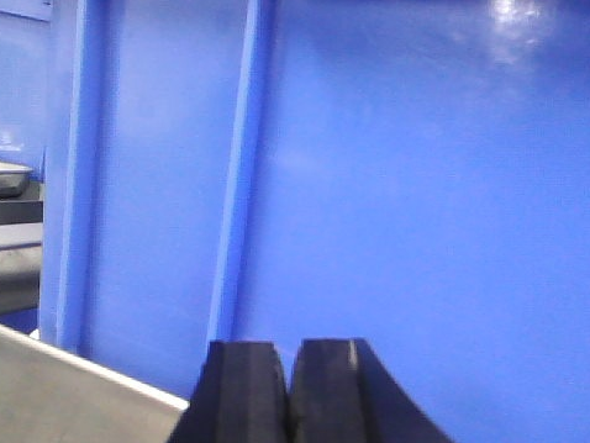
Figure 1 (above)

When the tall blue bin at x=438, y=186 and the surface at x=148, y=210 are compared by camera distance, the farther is the surface at x=148, y=210.
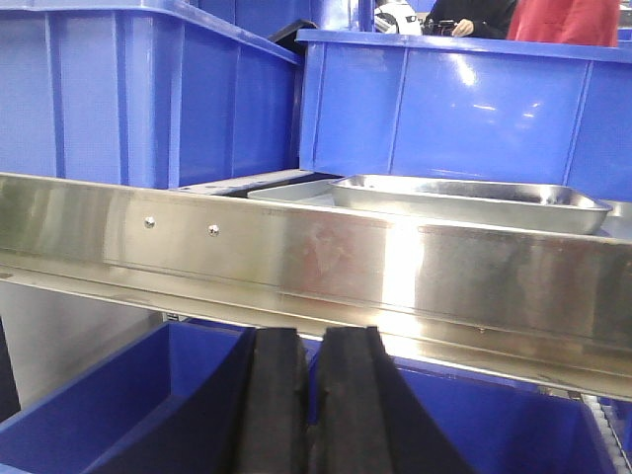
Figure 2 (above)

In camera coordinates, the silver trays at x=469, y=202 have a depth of 406 millimetres.
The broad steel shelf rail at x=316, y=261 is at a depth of 345 millimetres.
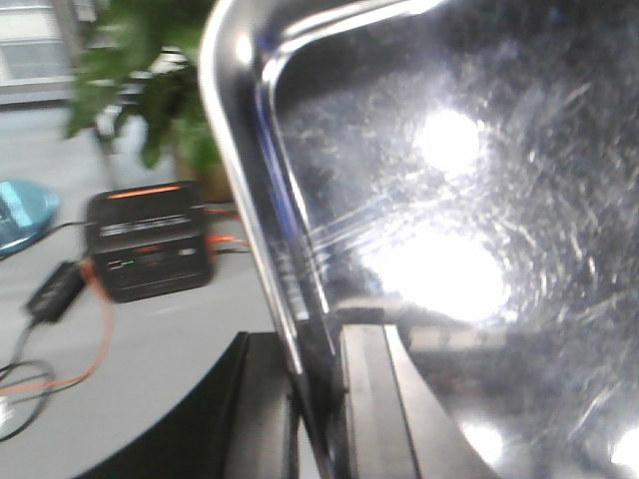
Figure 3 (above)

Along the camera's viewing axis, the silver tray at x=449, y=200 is 135 millimetres out.
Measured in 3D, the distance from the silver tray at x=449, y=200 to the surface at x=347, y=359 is 62 millimetres.
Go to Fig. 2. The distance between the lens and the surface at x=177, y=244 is 382 millimetres.
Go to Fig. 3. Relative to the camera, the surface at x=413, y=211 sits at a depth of 133 millimetres.
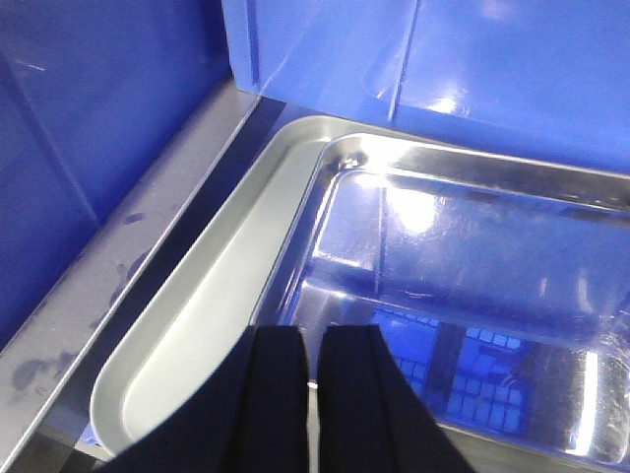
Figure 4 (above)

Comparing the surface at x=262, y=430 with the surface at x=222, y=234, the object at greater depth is the surface at x=222, y=234.
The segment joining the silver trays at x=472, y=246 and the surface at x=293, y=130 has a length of 156 millimetres.
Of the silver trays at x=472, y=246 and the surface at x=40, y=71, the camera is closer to the surface at x=40, y=71.
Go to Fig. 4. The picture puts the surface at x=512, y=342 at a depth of 264 millimetres.
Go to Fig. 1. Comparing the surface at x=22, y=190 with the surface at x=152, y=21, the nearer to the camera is the surface at x=152, y=21.
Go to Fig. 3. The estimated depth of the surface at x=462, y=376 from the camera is 129 millimetres.
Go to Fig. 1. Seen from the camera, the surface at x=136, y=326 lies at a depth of 225 millimetres.
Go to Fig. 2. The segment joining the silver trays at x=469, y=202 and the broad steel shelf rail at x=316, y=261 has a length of 149 millimetres.
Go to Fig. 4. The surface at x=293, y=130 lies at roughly 373 millimetres from the camera.
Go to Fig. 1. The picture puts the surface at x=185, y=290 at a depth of 213 millimetres.
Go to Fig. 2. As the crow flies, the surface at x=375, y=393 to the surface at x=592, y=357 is 276 millimetres.
